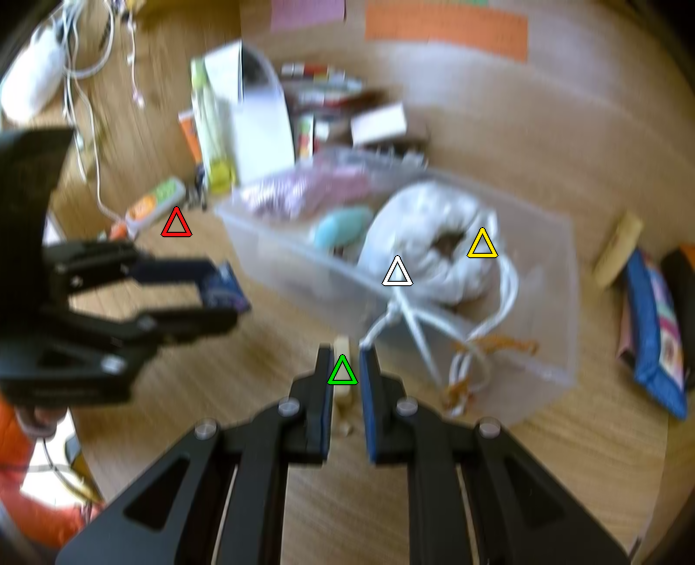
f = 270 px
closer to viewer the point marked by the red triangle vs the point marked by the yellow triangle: the point marked by the yellow triangle
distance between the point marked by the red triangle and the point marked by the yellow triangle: 38 centimetres
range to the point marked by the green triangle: 16 centimetres
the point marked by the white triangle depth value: 10 centimetres
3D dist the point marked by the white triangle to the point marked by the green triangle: 8 centimetres
